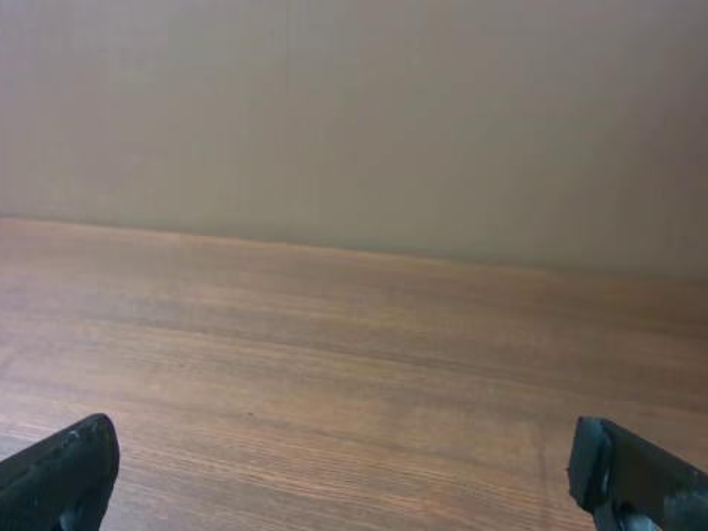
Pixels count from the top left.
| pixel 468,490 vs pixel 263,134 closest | pixel 468,490 |
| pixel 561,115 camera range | 21.6 inches |
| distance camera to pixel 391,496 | 11.8 inches |
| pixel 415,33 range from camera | 21.1 inches |
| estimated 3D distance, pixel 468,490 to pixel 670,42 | 19.6 inches |
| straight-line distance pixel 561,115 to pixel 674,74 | 4.7 inches |
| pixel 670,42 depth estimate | 19.6 inches |
